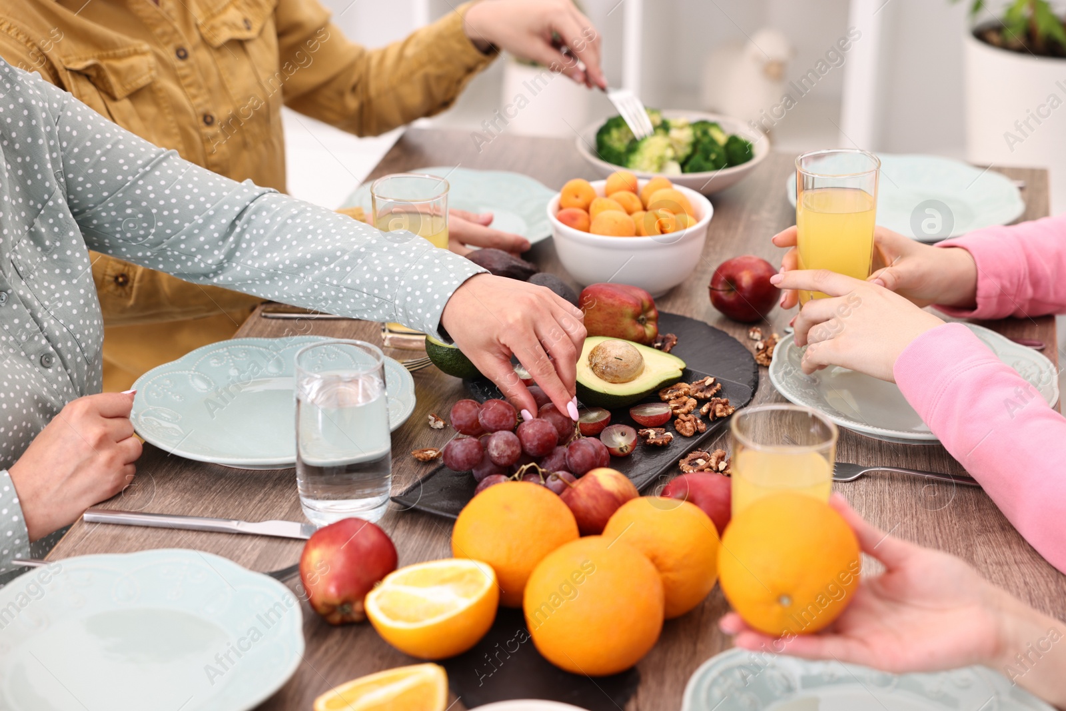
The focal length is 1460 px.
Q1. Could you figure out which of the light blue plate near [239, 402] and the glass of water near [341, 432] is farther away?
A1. light blue plate

